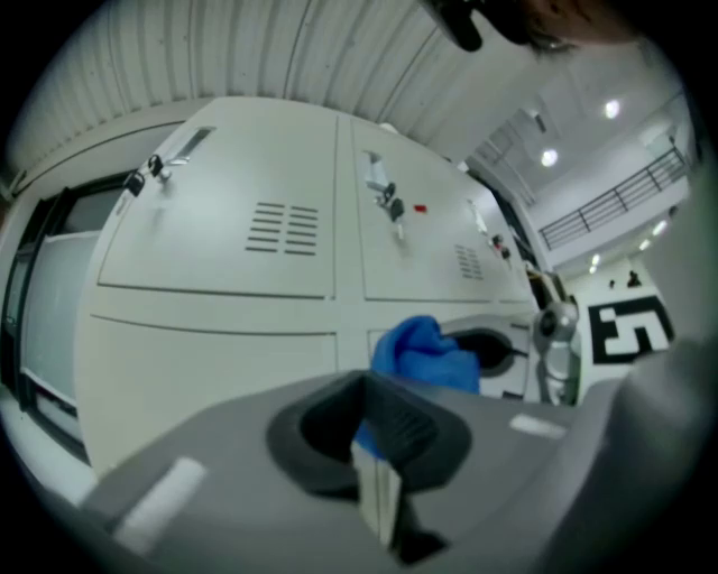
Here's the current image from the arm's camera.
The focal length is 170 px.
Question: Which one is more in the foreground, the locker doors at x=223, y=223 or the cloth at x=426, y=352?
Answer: cloth

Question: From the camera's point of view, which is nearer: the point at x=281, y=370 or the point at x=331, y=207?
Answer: point at x=281, y=370

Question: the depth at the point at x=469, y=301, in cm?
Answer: 23.7

